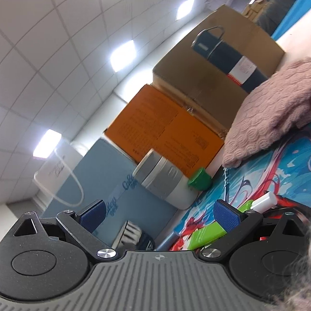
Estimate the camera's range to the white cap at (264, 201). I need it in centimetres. approx. 14.6 centimetres
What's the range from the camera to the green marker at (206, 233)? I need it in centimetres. approx. 21.4 centimetres
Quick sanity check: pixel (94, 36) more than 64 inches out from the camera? yes
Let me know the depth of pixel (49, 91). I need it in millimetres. approx. 2179 millimetres
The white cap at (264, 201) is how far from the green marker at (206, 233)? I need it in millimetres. approx. 98 millimetres
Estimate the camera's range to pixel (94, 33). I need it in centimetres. approx. 205.3 centimetres
